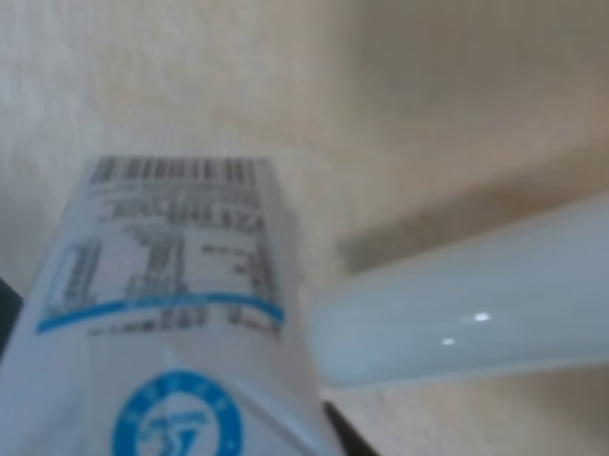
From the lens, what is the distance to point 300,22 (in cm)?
26.9

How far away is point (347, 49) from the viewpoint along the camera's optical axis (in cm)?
25.5

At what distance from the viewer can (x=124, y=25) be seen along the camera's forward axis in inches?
13.87

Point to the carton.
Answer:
[160,362]

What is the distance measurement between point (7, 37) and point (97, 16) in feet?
0.371

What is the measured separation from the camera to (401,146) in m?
0.246

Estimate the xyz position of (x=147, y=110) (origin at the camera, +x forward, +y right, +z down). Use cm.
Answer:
(35.6, -7.2, -5.4)

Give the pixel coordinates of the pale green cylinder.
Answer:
(509,294)

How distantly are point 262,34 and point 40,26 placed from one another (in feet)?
0.613

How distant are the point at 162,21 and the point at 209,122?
4.9 cm

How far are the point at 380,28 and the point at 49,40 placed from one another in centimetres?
23.7

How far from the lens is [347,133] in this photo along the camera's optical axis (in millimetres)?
263

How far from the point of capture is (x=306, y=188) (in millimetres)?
285

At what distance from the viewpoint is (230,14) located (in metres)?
0.294

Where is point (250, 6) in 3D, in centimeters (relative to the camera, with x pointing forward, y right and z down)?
(28.5, -2.0, -8.2)

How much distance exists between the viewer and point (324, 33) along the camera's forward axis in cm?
26.1
